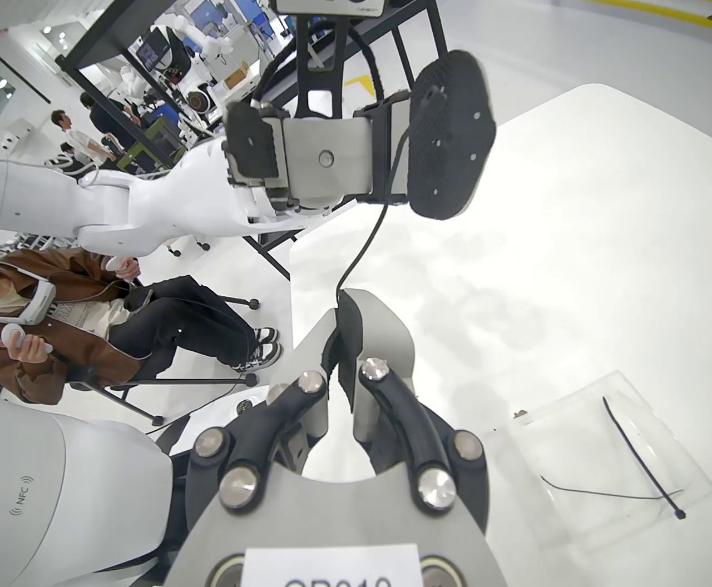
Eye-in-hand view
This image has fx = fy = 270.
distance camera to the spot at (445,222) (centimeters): 38.4
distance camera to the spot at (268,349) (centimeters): 106.9
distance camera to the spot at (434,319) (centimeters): 31.9
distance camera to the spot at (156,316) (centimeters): 82.1
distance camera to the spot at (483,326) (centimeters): 28.9
